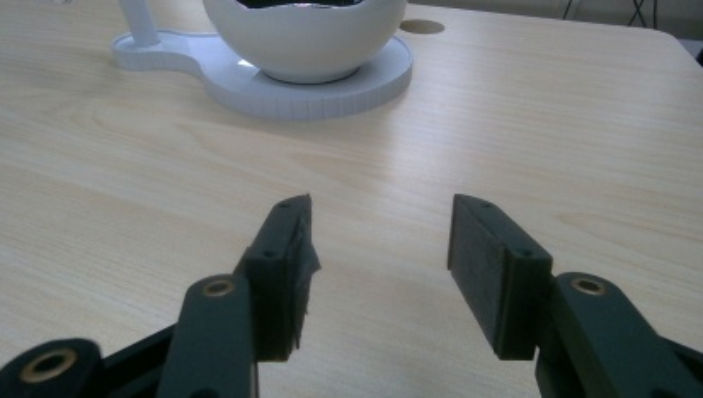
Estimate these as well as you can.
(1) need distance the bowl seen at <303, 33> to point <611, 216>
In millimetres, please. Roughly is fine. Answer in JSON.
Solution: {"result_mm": 188}
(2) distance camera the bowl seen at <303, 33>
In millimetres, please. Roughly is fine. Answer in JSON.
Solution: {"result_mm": 210}
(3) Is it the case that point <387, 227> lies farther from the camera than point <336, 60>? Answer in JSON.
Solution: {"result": false}
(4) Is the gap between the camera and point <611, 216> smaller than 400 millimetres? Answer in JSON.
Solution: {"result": true}
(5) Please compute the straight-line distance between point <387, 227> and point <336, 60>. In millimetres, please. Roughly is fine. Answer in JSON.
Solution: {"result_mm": 118}
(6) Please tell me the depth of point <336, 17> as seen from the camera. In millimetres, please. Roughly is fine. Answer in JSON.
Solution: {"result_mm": 205}
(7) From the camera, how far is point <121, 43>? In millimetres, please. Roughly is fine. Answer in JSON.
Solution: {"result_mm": 320}
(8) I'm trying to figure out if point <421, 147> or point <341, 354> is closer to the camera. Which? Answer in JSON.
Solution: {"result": "point <341, 354>"}
